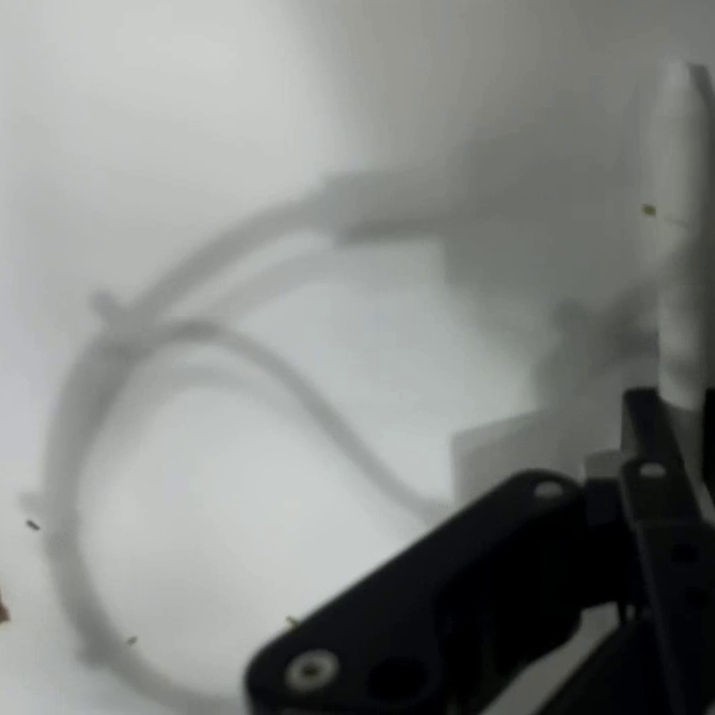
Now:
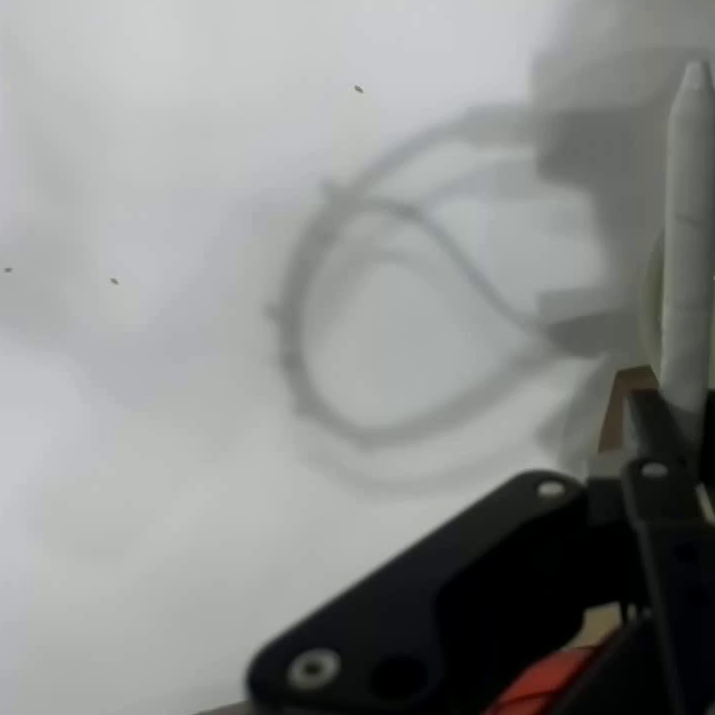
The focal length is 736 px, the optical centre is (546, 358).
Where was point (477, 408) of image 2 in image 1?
out of view
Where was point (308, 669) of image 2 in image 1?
on the gripper
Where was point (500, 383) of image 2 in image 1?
out of view
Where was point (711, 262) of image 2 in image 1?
moved
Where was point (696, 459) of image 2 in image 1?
on the gripper
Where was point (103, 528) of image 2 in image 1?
out of view
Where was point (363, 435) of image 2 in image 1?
out of view
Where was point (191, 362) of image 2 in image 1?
hidden
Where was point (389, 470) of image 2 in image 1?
out of view
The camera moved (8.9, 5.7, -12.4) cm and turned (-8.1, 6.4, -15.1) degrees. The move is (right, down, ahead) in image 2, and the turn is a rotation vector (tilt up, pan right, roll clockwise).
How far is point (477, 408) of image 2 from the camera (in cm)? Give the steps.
Same point in image 1: out of view, so can't triangulate
Depth by eye: about 34.3 cm
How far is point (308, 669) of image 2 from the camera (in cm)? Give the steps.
Same point in image 1: it moves with the camera, so can't triangulate
Depth by eye: about 8.3 cm
